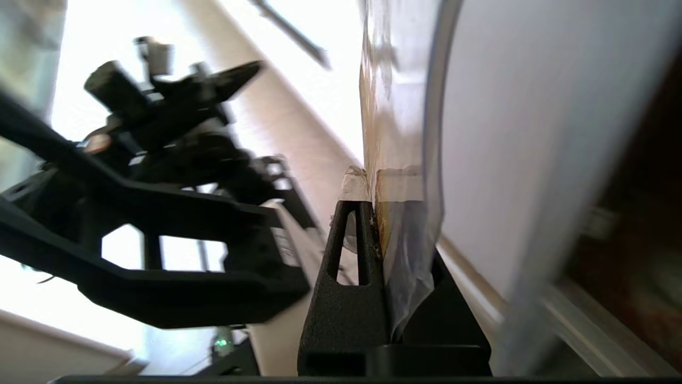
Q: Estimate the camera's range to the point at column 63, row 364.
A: Roughly 127.7 centimetres
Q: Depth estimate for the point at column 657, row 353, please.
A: Roughly 30.7 centimetres
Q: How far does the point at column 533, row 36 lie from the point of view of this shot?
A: Roughly 46.4 centimetres
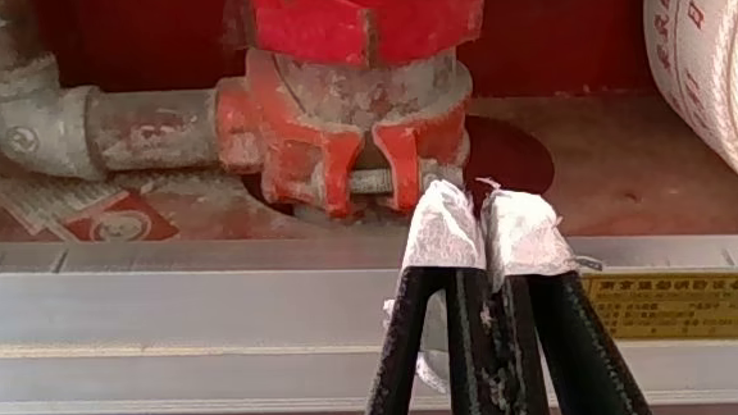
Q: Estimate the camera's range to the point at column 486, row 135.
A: Roughly 39.9 centimetres
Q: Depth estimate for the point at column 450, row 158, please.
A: Roughly 33.5 centimetres
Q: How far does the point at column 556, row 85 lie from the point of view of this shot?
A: Roughly 43.0 centimetres
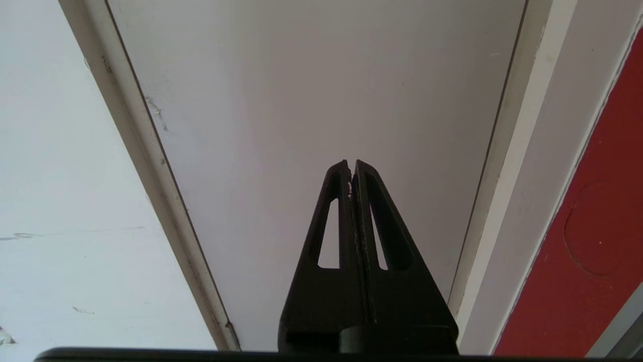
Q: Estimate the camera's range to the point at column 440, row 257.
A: Roughly 69.8 centimetres
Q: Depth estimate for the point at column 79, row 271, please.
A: Roughly 63.5 centimetres
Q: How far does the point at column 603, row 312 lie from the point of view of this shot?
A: Roughly 49.9 centimetres
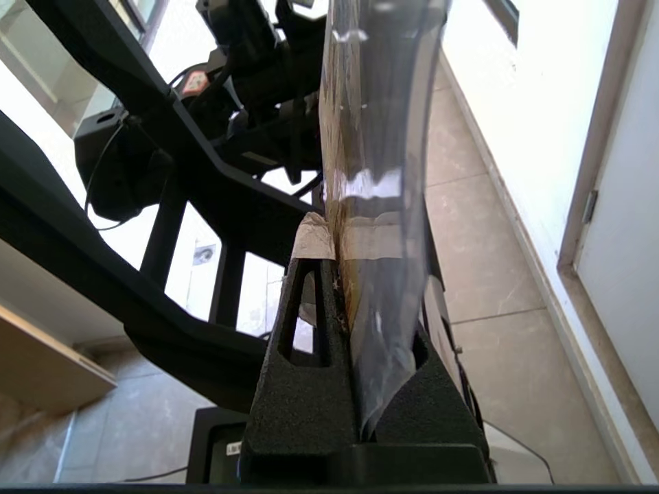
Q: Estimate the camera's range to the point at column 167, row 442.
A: Roughly 147.9 centimetres
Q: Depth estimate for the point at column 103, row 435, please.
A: Roughly 157.5 centimetres
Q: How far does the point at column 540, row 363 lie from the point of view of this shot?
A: Roughly 133.0 centimetres
